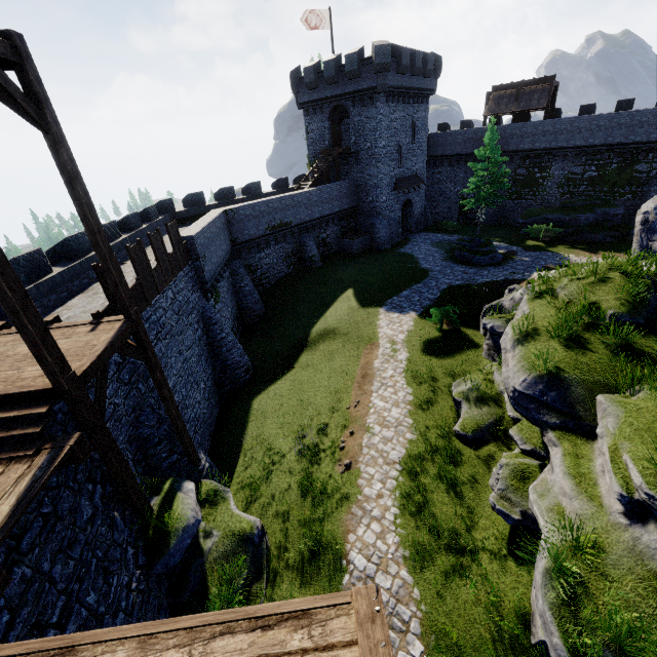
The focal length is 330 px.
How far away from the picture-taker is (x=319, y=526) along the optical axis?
403 inches

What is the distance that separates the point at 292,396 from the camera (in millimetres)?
17766

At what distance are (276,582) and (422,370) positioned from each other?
10.2 meters

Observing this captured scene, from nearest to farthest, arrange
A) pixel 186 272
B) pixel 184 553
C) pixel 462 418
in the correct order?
pixel 184 553 → pixel 462 418 → pixel 186 272

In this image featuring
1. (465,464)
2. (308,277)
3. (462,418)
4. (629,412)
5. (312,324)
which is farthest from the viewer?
(308,277)

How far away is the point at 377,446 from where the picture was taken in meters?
12.2

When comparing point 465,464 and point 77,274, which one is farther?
point 77,274

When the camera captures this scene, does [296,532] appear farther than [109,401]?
Yes

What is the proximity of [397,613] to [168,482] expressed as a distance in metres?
7.08

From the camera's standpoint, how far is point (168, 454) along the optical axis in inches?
437

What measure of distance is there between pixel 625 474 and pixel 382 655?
5516 mm

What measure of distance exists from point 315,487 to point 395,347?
29.0ft

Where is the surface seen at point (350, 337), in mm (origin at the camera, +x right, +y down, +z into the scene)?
(1389, 549, 20672)

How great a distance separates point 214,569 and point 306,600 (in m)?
7.25

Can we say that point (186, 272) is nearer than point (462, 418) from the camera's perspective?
No

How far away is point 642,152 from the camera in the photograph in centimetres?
3025

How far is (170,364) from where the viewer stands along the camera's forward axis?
1344 centimetres

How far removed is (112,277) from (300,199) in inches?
916

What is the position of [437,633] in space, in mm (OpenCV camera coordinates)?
(2488, 6951, 7477)

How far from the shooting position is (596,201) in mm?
31000

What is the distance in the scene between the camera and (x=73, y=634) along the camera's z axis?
11.1ft

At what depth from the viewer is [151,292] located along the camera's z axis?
41.0 feet

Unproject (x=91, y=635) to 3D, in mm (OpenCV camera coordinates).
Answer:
(-2431, 3159, 3375)
